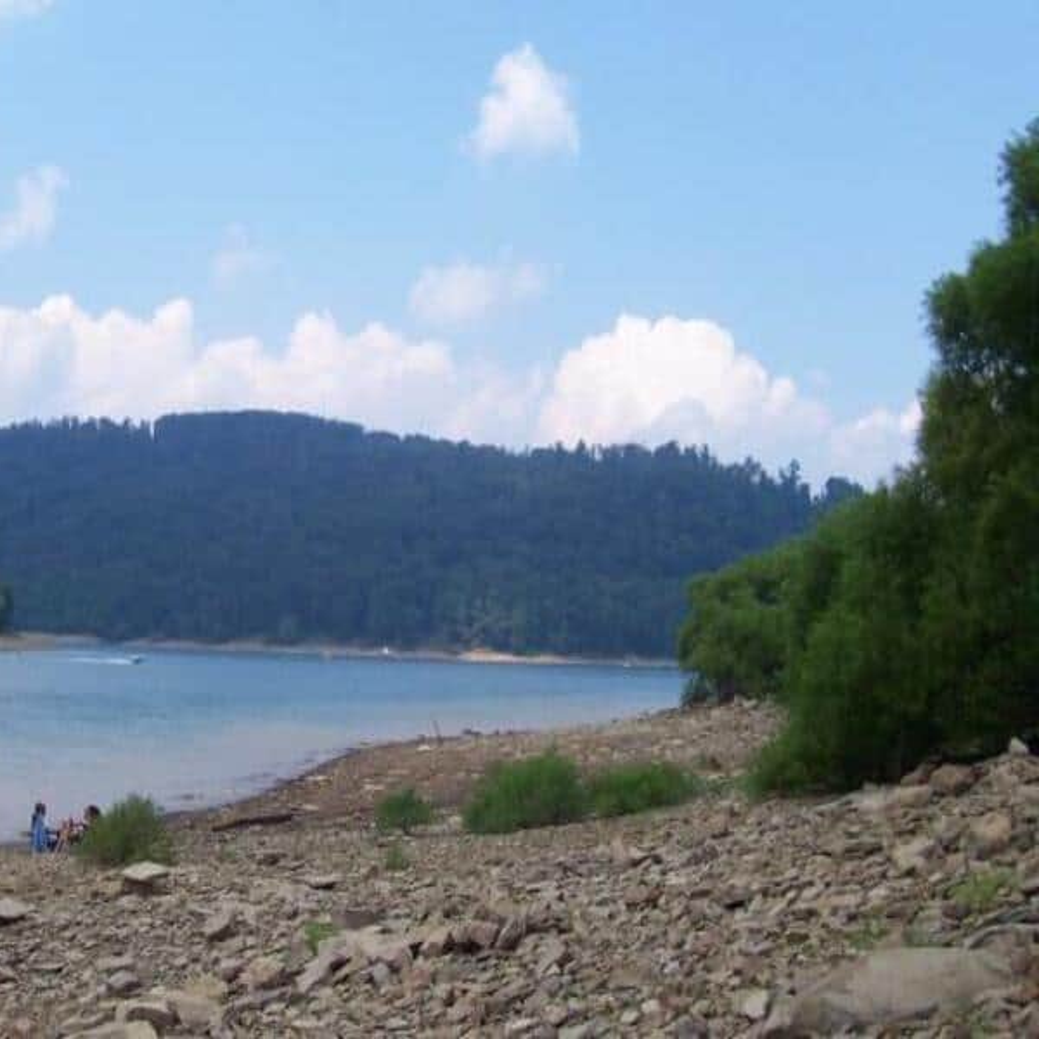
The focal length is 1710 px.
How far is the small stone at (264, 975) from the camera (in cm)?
1128.9
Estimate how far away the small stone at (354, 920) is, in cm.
1276.6
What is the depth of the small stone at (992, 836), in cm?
1027.7
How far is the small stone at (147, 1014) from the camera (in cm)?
1039.8
